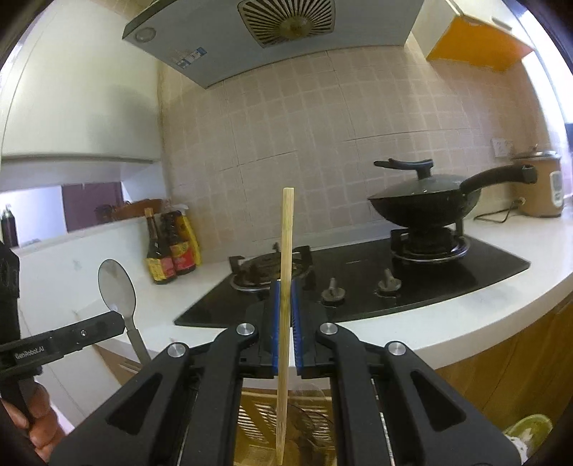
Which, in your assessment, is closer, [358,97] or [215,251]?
[358,97]

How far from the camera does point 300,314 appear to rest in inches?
3.62

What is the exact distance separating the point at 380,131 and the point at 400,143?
0.288ft

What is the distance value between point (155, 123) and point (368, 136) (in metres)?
0.927

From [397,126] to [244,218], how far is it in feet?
2.252

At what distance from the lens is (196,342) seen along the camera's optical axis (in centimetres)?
30.9

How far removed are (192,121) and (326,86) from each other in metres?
0.576

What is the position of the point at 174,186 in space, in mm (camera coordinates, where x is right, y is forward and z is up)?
(-502, 888, 210)

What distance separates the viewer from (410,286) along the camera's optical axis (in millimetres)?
336

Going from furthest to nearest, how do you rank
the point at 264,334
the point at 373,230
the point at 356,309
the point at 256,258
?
1. the point at 373,230
2. the point at 256,258
3. the point at 356,309
4. the point at 264,334

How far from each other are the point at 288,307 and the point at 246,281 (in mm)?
434

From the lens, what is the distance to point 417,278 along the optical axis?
0.355 meters

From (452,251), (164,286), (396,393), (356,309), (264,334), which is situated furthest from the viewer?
(164,286)

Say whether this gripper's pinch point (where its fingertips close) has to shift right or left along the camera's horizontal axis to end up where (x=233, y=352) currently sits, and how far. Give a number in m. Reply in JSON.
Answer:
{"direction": "left", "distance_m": 0.019}

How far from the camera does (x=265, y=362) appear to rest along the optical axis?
6.6 cm

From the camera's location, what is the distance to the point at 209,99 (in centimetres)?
78.2

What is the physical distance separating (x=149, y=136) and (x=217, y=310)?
827mm

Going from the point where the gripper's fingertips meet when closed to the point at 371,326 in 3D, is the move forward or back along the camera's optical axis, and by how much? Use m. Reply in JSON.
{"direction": "forward", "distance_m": 0.142}

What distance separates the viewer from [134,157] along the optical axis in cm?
69.8

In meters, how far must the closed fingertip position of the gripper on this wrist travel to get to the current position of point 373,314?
0.228

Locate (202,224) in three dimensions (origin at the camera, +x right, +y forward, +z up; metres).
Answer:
(-0.356, 0.892, 0.035)

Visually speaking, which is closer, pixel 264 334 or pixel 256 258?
pixel 264 334

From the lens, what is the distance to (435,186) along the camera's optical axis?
14.52 inches

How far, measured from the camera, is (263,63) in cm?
69.9

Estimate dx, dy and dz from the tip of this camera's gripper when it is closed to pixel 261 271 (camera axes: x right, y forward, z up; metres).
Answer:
(-0.059, 0.404, -0.058)

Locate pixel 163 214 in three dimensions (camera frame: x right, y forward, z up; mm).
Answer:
(-465, 746, 70)

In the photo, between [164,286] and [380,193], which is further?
[164,286]
